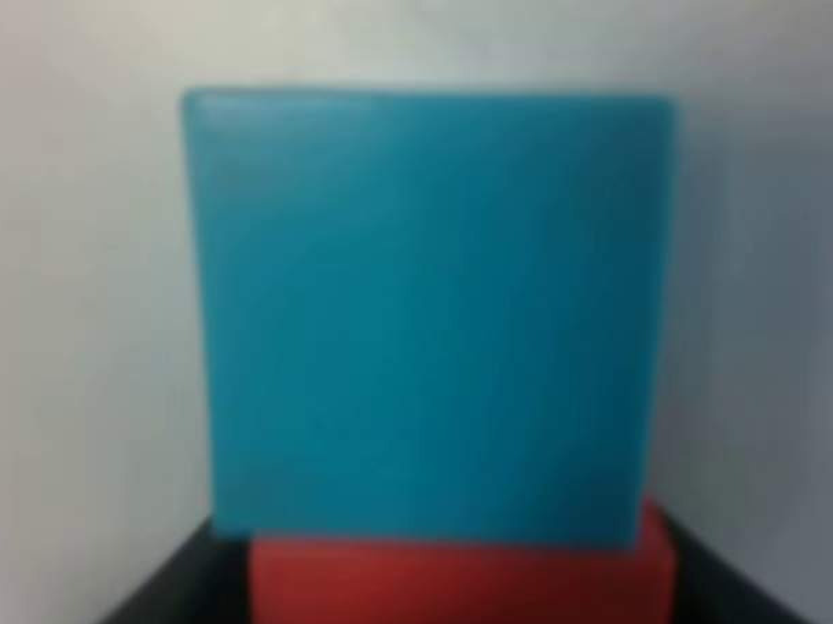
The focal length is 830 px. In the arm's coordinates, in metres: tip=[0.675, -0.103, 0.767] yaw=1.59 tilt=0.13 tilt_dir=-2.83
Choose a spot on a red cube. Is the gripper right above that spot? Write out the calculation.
Red cube: at (463, 599)
Going straight down, the gripper lands at: (413, 539)
Offset right in the picture ~ 0.005 m
Offset up in the picture ~ 0.006 m (measured parallel to the ground, though from here the point appears below the landing spot)
Picture right, in the arm's axes = (cos(yaw), sin(yaw)) = (cos(1.59), sin(1.59)) = (-0.019, 1.000)
Picture up, in the arm's axes = (-sin(yaw), cos(yaw)) = (-1.000, -0.019)
Move = offset right * picture right + offset up * picture up = 0.005 * (-0.019, 1.000) + 0.006 * (-1.000, -0.019) = (-0.006, 0.005) m
Target = tip + move = (0.675, -0.103) + (-0.006, 0.005) = (0.669, -0.098) m
Distance to move = sqrt((-0.006)**2 + 0.005**2) = 0.008 m
Lined up (within 0.02 m)? 0.008 < 0.02, so yes
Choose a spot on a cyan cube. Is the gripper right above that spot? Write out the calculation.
Cyan cube: at (428, 316)
Going straight down, the gripper lands at: (413, 539)
Offset right in the picture ~ 0.001 m
Offset up in the picture ~ 0.039 m
Picture right, in the arm's axes = (cos(yaw), sin(yaw)) = (cos(1.59), sin(1.59)) = (-0.019, 1.000)
Picture up, in the arm's axes = (-sin(yaw), cos(yaw)) = (-1.000, -0.019)
Move = offset right * picture right + offset up * picture up = 0.001 * (-0.019, 1.000) + 0.039 * (-1.000, -0.019) = (-0.039, 0.000) m
Target = tip + move = (0.675, -0.103) + (-0.039, 0.000) = (0.636, -0.103) m
Distance to move = sqrt((-0.039)**2 + 0.000**2) = 0.039 m
Lined up (within 0.02 m)? 0.039 >= 0.02, so no
